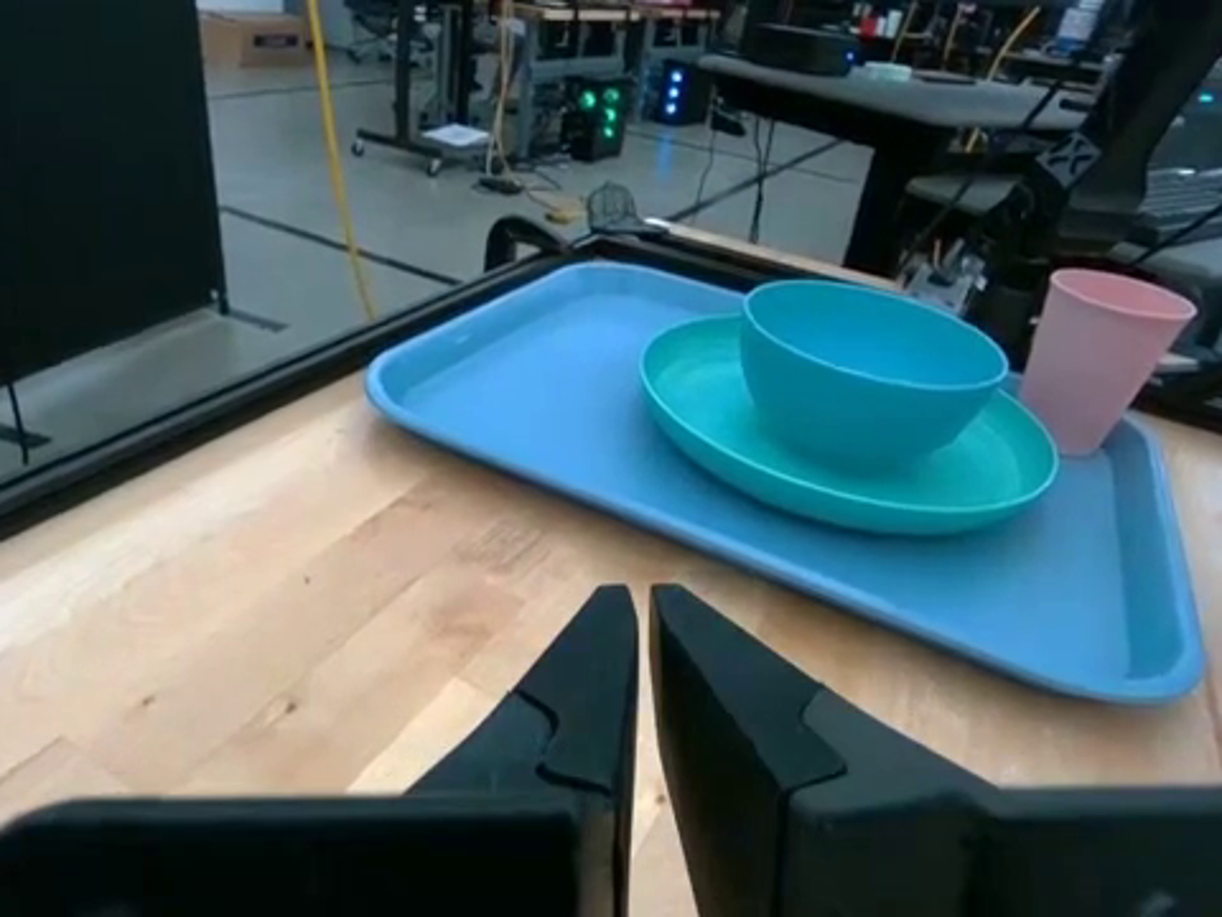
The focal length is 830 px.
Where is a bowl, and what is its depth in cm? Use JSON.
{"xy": [915, 357], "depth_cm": 50.9}
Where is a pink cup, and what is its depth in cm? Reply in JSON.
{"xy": [1113, 319], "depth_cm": 48.7}
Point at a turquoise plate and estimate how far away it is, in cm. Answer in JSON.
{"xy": [976, 482], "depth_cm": 47.6}
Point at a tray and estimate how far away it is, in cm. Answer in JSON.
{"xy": [1050, 594], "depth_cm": 40.9}
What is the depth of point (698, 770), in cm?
8.2
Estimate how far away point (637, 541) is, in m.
0.415
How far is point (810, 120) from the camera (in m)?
1.151
